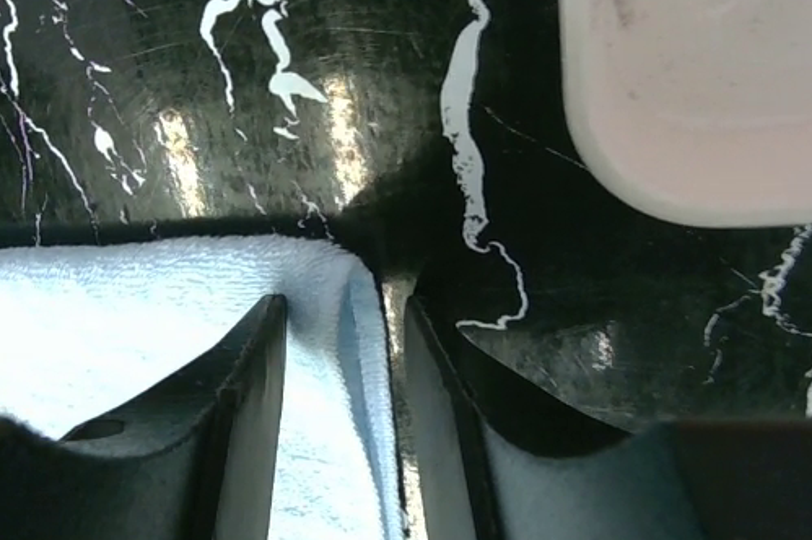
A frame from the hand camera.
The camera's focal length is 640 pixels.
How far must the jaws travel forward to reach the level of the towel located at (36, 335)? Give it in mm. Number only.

19

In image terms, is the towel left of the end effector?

Yes.

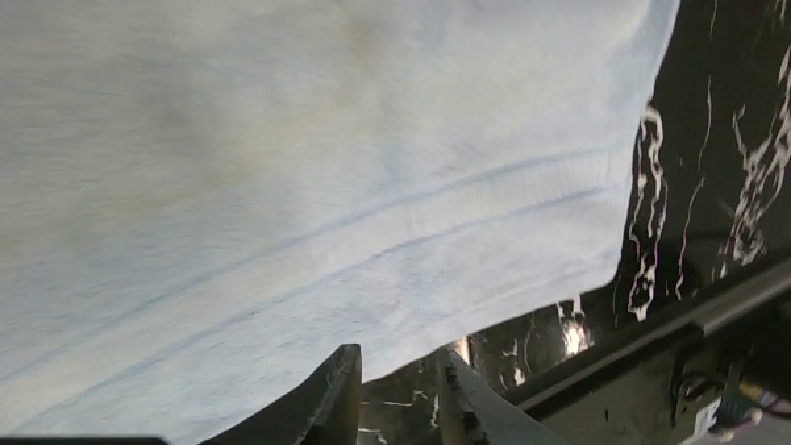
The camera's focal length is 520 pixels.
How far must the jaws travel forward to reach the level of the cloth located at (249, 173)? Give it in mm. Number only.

78

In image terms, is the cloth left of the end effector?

Yes.

